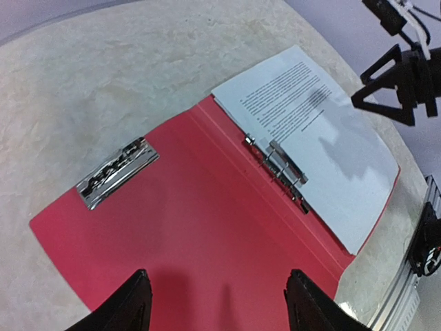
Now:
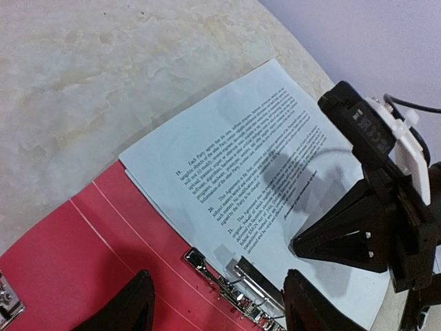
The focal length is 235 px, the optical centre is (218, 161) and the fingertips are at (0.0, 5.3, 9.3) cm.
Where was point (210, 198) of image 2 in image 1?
[257, 114]
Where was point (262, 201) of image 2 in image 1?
[287, 119]
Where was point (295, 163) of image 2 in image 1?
[309, 104]
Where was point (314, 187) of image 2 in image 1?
[321, 119]
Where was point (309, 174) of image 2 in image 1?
[318, 111]
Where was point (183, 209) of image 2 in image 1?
[244, 118]
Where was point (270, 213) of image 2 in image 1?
[292, 126]
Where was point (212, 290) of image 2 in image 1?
[257, 161]
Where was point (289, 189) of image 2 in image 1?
[304, 117]
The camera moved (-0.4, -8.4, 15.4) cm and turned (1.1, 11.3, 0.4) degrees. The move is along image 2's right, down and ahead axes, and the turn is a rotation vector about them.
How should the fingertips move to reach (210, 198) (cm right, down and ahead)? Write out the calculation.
In image 1: (257, 114)
Lens distortion: small
With the camera's turn undone = (257, 114) rotated by (-1.1, -11.3, -0.4) degrees = (210, 119)
Parallax in y = 119 - 198 = -79 px
Pixels from centre = 119 - 161 = -42 px
Depth = (focal length * move down - pixels from centre * move ahead) / parallax = (235 * (-8.4) - (-42) * 15.4) / (-79) = (-1974 - (-646.8)) / (-79) = -1327.2 / (-79) = 16.8 cm
Right of the camera = (x - centre x) * depth / focal length = (210 - 218) * 16.8 / 235 = -0.6 cm
Down from the camera = (y - centre y) * depth / focal length = (198 - 161) * 16.8 / 235 = 2.6 cm
Offset = (right, down, depth) - fingertips = (-0.6, 2.6, 16.8) - (0.0, 5.3, 9.3) = (-0.6, -2.7, 7.5) cm
Between the fingers? no
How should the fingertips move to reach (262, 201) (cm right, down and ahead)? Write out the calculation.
In image 1: (287, 119)
Lens distortion: small
With the camera's turn undone = (287, 119) rotated by (-1.1, -11.3, -0.4) degrees = (238, 125)
Parallax in y = 125 - 201 = -76 px
Pixels from centre = 125 - 161 = -36 px
Depth = (focal length * move down - pixels from centre * move ahead) / parallax = (235 * (-8.4) - (-36) * 15.4) / (-76) = (-1974 - (-554.4)) / (-76) = -1419.6 / (-76) = 18.7 cm
Right of the camera = (x - centre x) * depth / focal length = (262 - 218) * 18.7 / 235 = 3.5 cm
Down from the camera = (y - centre y) * depth / focal length = (201 - 161) * 18.7 / 235 = 3.2 cm
Offset = (right, down, depth) - fingertips = (3.5, 3.2, 18.7) - (0.0, 5.3, 9.3) = (3.5, -2.1, 9.4) cm
Between the fingers? no
